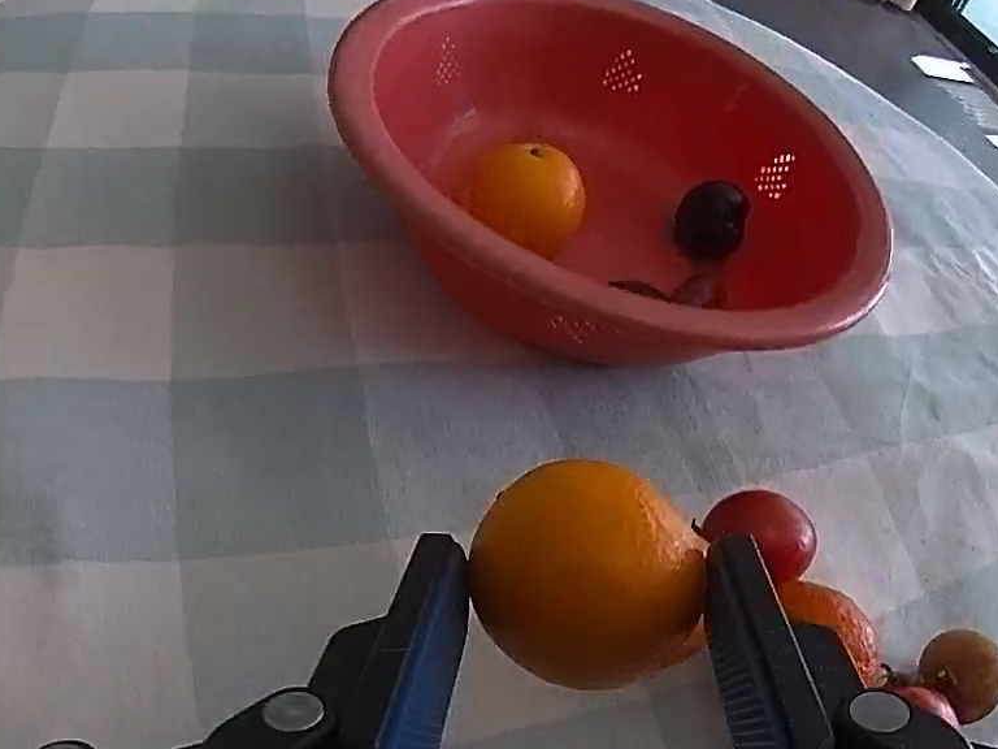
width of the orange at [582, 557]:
3.6 centimeters.
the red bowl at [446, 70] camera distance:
29.2 centimeters.
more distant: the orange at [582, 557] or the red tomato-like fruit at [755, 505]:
The red tomato-like fruit.
